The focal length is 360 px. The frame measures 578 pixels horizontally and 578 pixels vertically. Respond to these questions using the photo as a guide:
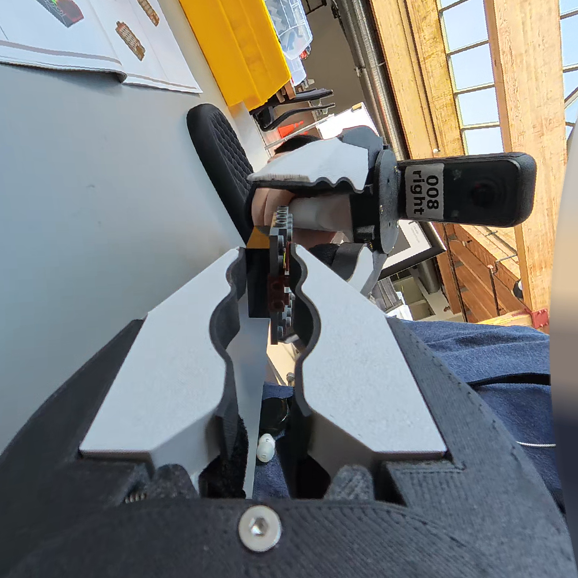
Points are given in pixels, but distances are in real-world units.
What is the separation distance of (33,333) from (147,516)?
9.4cm

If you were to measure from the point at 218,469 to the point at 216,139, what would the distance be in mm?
283

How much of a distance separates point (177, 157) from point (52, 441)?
0.26 meters

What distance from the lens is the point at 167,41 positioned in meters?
0.35

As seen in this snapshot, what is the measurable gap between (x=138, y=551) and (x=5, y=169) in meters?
0.14

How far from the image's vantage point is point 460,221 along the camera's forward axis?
0.25m

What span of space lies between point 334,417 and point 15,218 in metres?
0.13

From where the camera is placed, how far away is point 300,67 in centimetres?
367.0

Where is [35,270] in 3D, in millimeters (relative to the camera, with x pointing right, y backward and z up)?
(-92, -124, 7)

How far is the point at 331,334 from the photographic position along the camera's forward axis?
90 mm

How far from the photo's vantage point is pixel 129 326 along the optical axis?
0.298 feet

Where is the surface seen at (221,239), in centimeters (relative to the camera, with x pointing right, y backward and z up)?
(-6.2, -31.8, 4.6)

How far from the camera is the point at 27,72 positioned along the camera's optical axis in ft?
0.50

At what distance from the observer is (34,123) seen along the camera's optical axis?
14.6 centimetres

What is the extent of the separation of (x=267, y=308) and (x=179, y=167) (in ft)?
0.62

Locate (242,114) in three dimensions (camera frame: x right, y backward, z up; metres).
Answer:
(-0.085, -0.635, 0.321)

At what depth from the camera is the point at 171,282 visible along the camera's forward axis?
0.21 meters

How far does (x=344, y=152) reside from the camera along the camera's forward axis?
0.631ft
